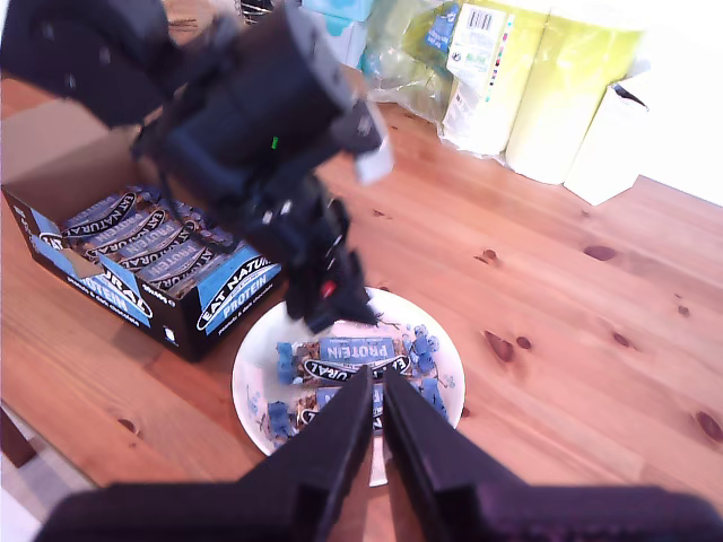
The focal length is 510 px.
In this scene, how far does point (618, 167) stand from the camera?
0.664 metres

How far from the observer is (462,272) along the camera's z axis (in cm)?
58.0

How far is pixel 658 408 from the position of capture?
47.7cm

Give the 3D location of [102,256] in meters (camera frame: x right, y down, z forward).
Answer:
(-0.218, -0.014, 0.420)

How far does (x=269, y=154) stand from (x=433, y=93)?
0.564 metres

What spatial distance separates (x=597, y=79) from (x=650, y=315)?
0.939 feet

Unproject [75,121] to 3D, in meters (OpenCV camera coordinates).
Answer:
(-0.308, -0.160, 0.537)

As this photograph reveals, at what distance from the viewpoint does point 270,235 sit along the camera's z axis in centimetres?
30.6

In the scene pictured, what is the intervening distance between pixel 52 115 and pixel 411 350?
430mm

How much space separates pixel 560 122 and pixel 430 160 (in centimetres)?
17.9

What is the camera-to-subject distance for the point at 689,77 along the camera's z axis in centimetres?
66.4

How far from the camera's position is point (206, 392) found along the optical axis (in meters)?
0.441

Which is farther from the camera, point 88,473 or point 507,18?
point 507,18

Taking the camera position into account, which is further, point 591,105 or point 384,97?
point 384,97

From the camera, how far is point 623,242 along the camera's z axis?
65.0cm

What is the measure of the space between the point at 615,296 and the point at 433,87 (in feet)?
1.320

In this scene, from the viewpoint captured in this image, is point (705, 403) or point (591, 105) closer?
point (705, 403)

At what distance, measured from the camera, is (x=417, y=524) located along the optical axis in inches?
3.35

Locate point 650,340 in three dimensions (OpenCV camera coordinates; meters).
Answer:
(0.293, 0.069, 0.536)

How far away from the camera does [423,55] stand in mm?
740

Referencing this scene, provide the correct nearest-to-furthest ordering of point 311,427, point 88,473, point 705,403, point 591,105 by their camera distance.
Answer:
1. point 311,427
2. point 88,473
3. point 705,403
4. point 591,105

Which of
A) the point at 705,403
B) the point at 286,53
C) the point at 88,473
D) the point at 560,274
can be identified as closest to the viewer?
the point at 286,53

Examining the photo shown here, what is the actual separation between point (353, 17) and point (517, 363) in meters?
0.553
